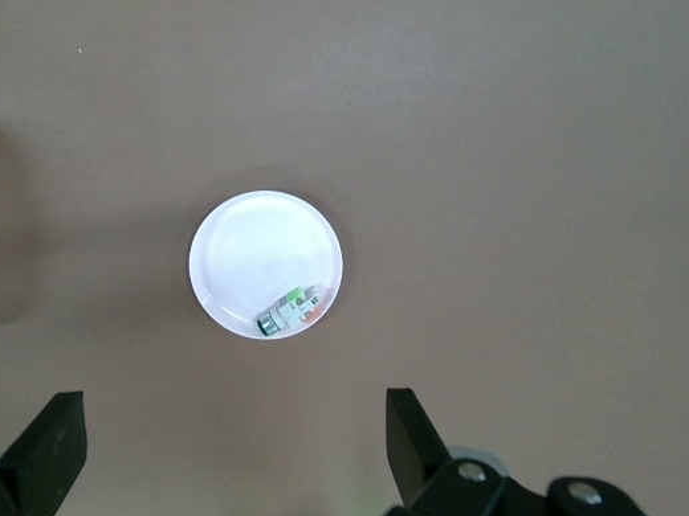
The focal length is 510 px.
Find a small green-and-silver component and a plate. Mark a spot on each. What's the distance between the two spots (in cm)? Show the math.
Small green-and-silver component: at (297, 304), depth ~ 60.9 cm
Plate: at (264, 245), depth ~ 62.6 cm
Gap in the image plane ~ 8.0 cm
Depth gap = 62.6 - 60.9 = 1.7 cm
Straight-line distance = sqrt(gap in the image plane**2 + depth gap**2) = sqrt(8.0**2 + 1.7**2) = 8.2 cm
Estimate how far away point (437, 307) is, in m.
0.637
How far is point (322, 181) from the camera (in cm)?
61.6
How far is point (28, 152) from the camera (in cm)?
62.1
